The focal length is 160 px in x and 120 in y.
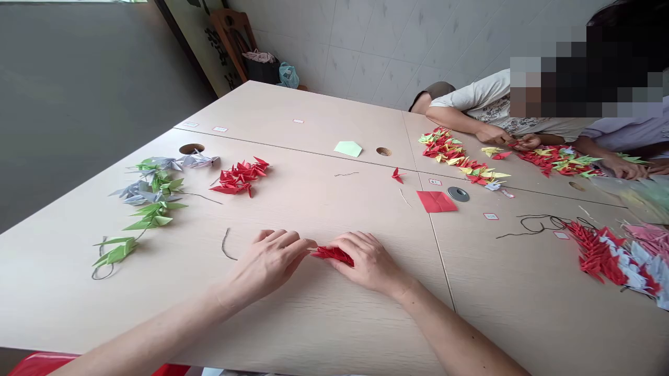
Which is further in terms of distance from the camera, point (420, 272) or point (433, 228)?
point (433, 228)

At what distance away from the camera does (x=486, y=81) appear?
645 mm

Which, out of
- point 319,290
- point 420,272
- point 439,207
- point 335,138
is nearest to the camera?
point 319,290

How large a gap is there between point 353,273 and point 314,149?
41.5 centimetres

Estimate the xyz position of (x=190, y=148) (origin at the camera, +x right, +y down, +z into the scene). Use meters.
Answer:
(-0.359, -0.139, 0.424)

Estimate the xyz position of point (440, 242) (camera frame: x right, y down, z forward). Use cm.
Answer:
(24.3, 15.5, 35.6)

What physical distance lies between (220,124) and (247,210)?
0.399 m

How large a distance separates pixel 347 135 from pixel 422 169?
0.284m

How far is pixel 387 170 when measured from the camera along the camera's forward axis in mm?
484

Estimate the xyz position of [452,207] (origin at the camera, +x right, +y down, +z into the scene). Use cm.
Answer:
(31.8, 6.3, 42.3)

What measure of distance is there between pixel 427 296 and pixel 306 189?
0.317 metres

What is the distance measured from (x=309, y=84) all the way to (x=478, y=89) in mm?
1423

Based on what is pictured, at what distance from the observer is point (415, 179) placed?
478mm

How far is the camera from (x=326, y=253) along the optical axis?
28.4 cm

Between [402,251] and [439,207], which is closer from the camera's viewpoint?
[402,251]

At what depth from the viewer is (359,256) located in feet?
0.800

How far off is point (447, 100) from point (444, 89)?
105 millimetres

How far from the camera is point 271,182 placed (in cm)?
38.9

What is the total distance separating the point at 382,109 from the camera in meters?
0.746

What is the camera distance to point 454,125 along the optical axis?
716 mm

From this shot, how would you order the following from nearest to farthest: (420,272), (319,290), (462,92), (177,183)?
(319,290) → (420,272) → (177,183) → (462,92)

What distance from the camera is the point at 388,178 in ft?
1.511

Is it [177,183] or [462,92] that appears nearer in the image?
[177,183]
